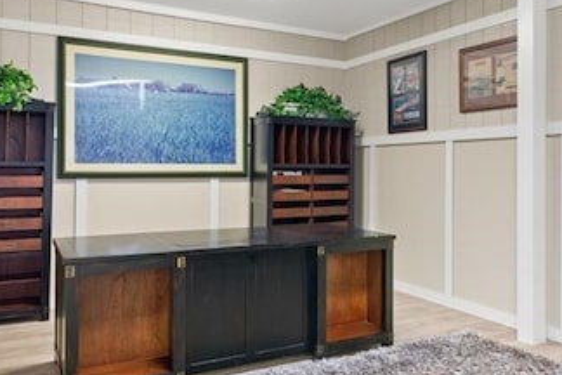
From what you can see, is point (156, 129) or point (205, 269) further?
point (156, 129)

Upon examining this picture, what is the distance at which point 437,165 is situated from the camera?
4740mm

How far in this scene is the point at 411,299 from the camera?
4.88m

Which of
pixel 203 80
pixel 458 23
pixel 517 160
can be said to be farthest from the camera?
pixel 203 80

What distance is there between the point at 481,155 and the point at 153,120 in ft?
9.27

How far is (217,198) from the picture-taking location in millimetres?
5436

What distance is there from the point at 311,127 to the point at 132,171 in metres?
1.66

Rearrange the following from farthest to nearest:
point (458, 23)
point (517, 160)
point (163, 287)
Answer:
point (458, 23)
point (517, 160)
point (163, 287)

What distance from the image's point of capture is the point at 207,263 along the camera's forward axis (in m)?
3.12

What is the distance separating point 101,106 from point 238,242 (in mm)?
2358

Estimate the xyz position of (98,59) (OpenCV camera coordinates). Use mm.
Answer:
(-1510, -1075, 4990)

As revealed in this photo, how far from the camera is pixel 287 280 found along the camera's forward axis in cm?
337

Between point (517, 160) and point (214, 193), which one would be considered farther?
point (214, 193)

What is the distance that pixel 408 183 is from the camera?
5109mm

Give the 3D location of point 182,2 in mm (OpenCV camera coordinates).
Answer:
(-828, -1603, 5040)

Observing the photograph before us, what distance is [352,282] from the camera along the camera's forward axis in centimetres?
367

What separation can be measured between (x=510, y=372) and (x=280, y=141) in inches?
118

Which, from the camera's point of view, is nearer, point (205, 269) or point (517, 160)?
point (205, 269)

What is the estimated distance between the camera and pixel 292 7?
506cm

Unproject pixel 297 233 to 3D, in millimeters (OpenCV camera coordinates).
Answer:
(118, 296, 3692)

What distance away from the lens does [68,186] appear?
16.1 ft

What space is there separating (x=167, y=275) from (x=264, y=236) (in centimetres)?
66

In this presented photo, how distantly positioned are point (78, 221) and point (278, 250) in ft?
7.50
